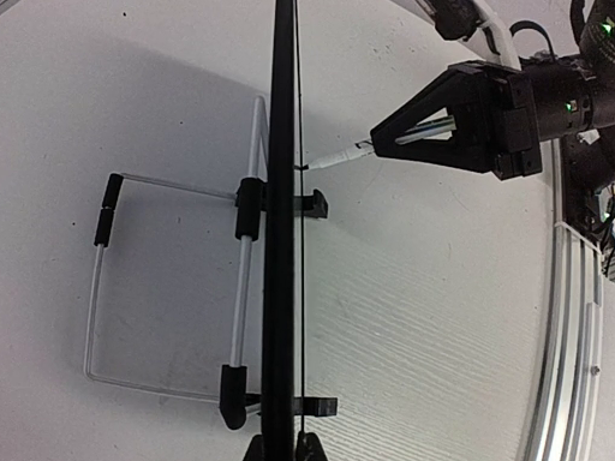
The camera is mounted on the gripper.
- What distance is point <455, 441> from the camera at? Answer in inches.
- 11.7 in
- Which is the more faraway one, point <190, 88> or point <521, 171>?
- point <190, 88>
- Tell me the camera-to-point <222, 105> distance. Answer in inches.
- 14.3 in
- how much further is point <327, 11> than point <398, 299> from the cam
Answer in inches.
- 5.8 in
